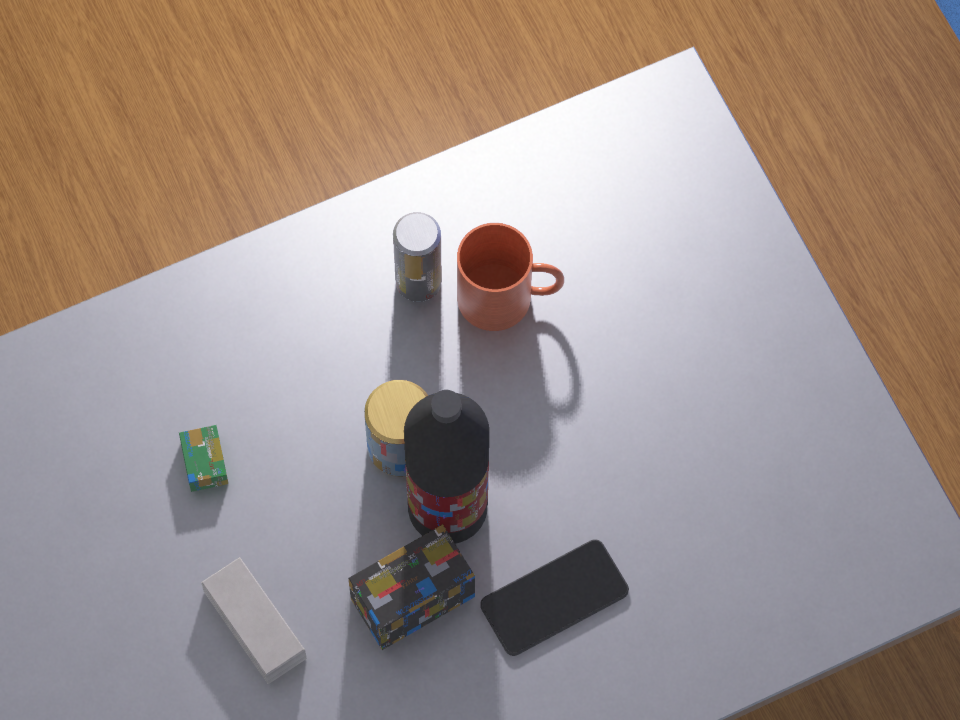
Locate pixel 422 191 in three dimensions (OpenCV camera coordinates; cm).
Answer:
(-6.6, -19.4, 319.0)

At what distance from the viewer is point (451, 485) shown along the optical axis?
2.851 metres

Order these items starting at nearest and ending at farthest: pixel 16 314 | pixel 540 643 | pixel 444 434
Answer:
pixel 444 434 → pixel 540 643 → pixel 16 314

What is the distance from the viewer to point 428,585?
292.9cm

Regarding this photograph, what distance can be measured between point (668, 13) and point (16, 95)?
0.947 meters

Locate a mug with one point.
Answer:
(498, 276)

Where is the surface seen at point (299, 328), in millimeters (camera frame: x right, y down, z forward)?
(-204, -36, 3124)

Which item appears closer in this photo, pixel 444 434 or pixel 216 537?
pixel 444 434

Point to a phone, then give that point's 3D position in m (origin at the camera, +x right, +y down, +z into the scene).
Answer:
(554, 597), at (0.081, 0.257, 2.997)

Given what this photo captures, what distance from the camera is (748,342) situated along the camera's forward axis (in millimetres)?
3120

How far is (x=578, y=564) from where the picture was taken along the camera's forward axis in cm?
301.1

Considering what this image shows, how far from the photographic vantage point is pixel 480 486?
290.5 centimetres

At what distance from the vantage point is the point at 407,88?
13.014 feet

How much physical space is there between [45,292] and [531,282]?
1.001 m

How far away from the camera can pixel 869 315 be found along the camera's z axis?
3.836m

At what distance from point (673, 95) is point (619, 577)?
599mm

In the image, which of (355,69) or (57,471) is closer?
(57,471)

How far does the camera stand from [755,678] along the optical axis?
2.972 m

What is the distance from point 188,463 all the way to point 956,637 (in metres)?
1.169
